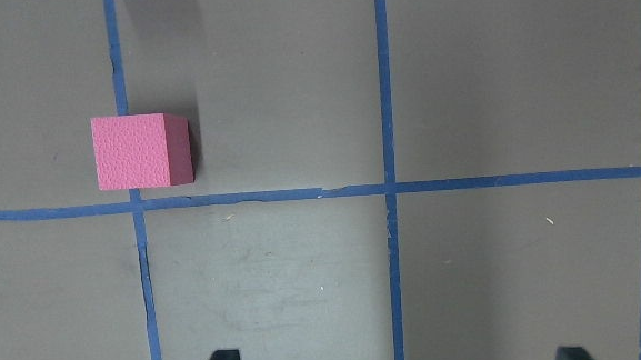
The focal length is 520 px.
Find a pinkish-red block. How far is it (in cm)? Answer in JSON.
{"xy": [142, 150], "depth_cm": 42.1}
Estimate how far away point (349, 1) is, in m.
0.456
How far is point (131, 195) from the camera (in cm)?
48.7
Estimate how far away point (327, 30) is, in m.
0.460
